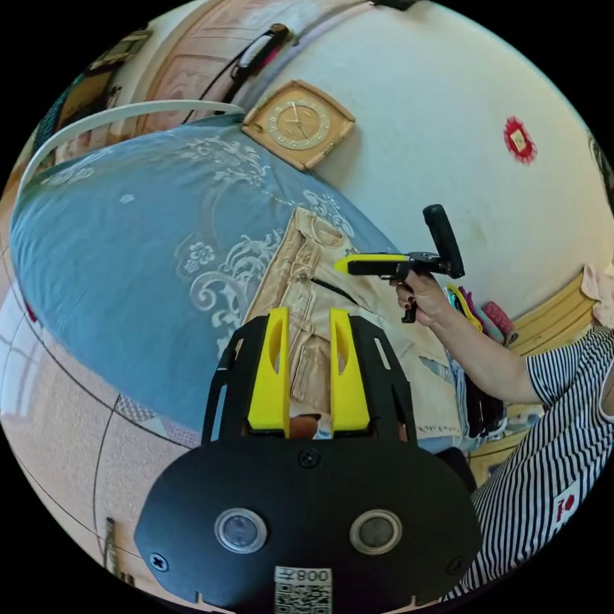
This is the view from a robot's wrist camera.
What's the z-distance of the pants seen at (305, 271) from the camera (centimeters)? 42.2cm
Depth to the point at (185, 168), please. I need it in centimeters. 36.4cm
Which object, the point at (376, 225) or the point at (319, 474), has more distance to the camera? the point at (376, 225)
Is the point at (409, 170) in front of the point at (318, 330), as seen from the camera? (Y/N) N
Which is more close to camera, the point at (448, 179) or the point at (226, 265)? the point at (226, 265)
